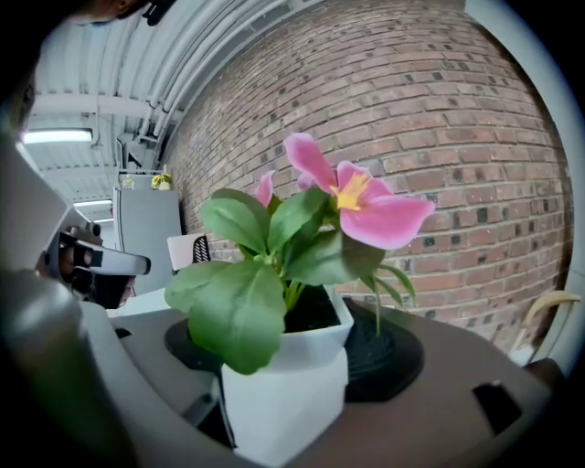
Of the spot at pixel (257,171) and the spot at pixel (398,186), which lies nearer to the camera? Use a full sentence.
Between the spot at pixel (257,171) and the spot at pixel (398,186), the one more in the foreground is the spot at pixel (398,186).
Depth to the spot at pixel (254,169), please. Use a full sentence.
Looking through the camera, the spot at pixel (254,169) is about 58.4 cm away.
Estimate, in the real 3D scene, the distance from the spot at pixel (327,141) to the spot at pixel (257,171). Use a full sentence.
In the real scene, the spot at pixel (327,141) and the spot at pixel (257,171) are separated by 32.6 cm, point to point.
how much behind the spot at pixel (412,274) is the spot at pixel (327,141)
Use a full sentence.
The depth gap between the spot at pixel (412,274) and the farther spot at pixel (327,141) is 8.6 cm.
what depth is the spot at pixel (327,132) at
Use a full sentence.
The depth of the spot at pixel (327,132) is 40.1 cm.
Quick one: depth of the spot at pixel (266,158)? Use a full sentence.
Looking through the camera, the spot at pixel (266,158) is about 54.4 cm away.
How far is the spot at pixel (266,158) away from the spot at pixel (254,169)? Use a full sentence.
The distance of the spot at pixel (266,158) from the spot at pixel (254,169) is about 7.9 cm.
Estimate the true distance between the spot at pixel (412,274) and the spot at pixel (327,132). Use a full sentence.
A straight line from the spot at pixel (412,274) to the spot at pixel (327,132) would be 52.3 cm long.
